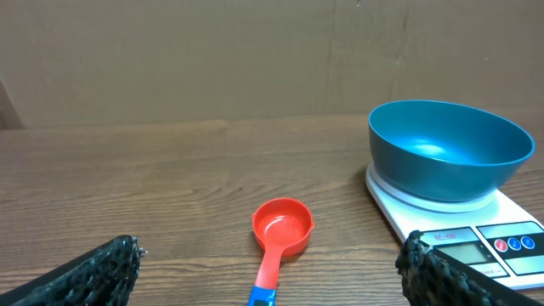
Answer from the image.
Operator: If an object at the centre and the blue bowl at pixel (450, 150) were listed from left to right, would the blue bowl at pixel (450, 150) be listed before or after the centre object? Format: JSON
Robot: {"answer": "after"}
Operator: If the image were rotated by four quarter turns, would the blue bowl at pixel (450, 150) sit on the right or left? Format: JSON
Robot: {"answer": "right"}
